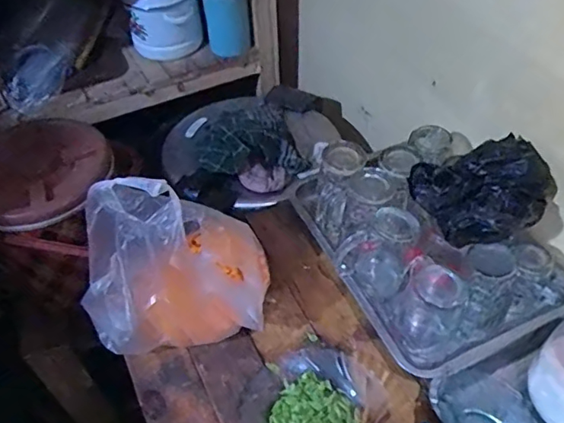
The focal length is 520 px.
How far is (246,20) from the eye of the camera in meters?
1.282

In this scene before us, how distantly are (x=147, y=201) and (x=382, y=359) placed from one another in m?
0.384

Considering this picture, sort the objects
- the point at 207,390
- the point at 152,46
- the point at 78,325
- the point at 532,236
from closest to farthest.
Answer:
the point at 207,390, the point at 532,236, the point at 78,325, the point at 152,46

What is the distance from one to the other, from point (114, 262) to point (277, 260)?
0.252m

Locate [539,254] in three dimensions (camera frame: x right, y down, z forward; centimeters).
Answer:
(34.6, 5.8, 72.4)

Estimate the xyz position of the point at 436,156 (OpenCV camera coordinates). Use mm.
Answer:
(236, -84, 815)

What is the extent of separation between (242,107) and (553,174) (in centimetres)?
65.2

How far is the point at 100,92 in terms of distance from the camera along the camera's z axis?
4.059 feet

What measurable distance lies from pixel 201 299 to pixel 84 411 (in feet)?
2.698

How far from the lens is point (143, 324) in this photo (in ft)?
2.234

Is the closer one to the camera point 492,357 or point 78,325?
point 492,357

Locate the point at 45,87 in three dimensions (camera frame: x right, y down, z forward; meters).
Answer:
(-0.571, -0.300, 1.240)

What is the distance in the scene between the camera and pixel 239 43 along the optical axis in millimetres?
1330

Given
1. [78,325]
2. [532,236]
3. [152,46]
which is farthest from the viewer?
[152,46]

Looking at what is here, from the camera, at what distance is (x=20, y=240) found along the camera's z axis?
3.050 ft

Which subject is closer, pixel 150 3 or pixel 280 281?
pixel 280 281

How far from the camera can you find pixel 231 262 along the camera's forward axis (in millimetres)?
707

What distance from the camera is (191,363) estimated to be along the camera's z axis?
2.387 feet

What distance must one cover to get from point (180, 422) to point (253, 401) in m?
0.099

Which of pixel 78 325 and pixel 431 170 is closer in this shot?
pixel 431 170

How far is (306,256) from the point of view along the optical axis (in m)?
0.822

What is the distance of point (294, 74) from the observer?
4.550 ft

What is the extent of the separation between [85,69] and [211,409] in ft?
3.005
